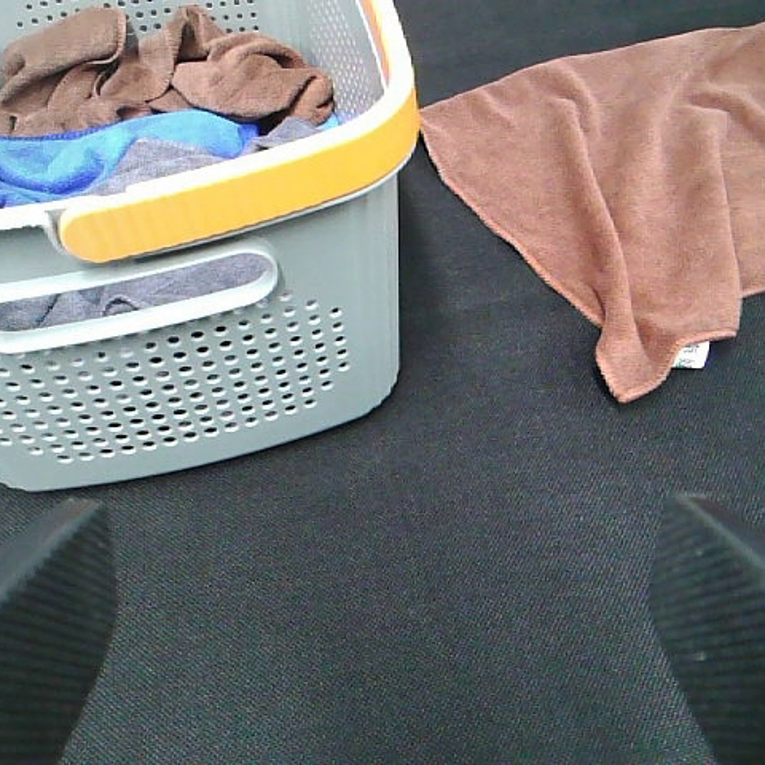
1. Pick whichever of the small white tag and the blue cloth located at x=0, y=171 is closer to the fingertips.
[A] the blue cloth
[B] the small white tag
B
